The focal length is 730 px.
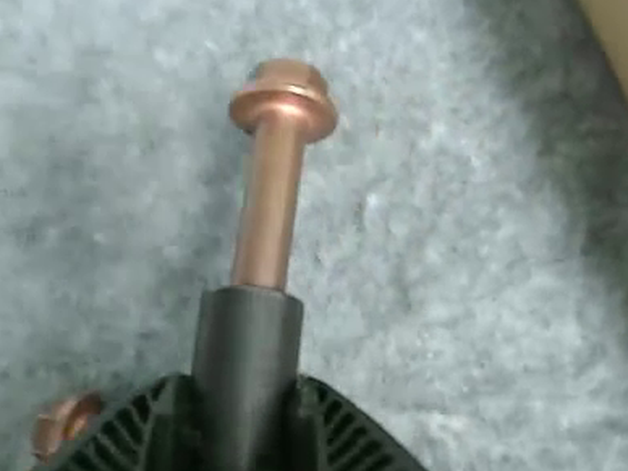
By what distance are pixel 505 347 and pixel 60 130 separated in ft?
0.41

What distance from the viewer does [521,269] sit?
150 millimetres

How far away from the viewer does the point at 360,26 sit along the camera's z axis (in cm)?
17.3

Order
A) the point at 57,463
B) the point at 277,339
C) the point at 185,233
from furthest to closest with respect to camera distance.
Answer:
the point at 185,233 → the point at 277,339 → the point at 57,463

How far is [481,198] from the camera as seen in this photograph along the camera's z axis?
156 mm

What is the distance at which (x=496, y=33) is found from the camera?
0.16 meters

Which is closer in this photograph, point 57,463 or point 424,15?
point 57,463

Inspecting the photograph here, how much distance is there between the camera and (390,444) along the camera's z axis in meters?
0.11

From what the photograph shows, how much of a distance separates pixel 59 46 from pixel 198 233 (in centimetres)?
7.0

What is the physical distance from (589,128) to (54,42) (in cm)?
13.7

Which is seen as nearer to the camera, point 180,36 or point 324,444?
point 324,444

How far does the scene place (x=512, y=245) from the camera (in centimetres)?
15.2

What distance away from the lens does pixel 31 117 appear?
0.19 metres

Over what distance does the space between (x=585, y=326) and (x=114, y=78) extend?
128mm

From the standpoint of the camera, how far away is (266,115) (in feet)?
0.47

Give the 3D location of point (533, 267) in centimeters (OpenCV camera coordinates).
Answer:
(4.4, 0.7, 15.0)

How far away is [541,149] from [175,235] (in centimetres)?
8.4

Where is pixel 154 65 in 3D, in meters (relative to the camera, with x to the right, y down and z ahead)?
(-0.041, -0.043, 0.186)

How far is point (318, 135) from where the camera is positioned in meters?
0.15

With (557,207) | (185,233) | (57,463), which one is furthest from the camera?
(185,233)

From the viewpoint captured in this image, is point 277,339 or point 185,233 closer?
point 277,339

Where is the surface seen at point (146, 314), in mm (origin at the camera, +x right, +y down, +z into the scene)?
(-40, 19, 171)
